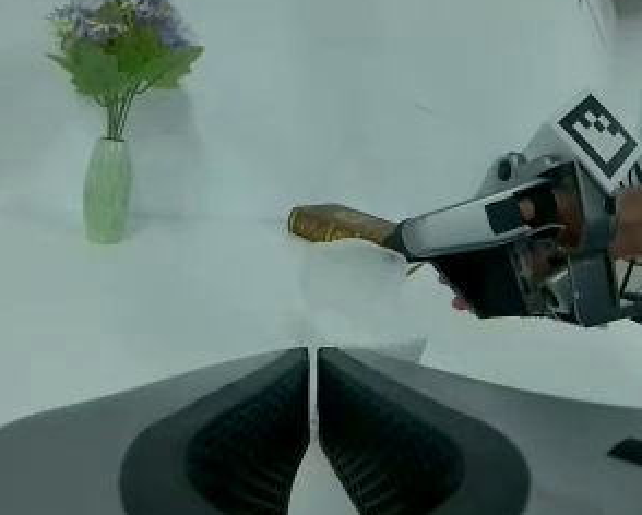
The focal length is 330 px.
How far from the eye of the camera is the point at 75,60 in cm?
22.1

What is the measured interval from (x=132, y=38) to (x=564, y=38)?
77.32 inches

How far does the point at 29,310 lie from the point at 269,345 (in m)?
0.21

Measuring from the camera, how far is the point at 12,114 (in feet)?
1.05

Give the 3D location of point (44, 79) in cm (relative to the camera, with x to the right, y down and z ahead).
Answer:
(-38.4, -22.8, 32.6)

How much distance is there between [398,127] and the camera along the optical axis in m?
0.74

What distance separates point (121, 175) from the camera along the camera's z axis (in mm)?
343

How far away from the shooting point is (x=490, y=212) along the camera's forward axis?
194 millimetres

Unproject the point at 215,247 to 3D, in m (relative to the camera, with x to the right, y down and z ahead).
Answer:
(-0.150, -0.011, 0.455)

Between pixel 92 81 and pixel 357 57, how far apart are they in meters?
0.52

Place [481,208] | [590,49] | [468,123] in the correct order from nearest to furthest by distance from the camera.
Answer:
1. [481,208]
2. [468,123]
3. [590,49]

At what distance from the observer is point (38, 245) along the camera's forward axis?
0.32 m

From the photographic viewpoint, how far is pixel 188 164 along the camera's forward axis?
0.50m

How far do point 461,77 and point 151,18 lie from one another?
34.79 inches

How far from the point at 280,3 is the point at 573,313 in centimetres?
60.0

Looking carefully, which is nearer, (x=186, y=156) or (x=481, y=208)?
(x=481, y=208)

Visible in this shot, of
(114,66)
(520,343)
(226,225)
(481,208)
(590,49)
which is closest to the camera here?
(481,208)

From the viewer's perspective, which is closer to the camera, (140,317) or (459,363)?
(140,317)

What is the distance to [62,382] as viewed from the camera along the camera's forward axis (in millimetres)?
182

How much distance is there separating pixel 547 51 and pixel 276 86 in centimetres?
141.1

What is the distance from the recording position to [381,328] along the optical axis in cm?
19.2

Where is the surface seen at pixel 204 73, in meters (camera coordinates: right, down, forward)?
(-0.187, -0.288, 0.448)

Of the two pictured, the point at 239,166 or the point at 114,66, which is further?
the point at 239,166
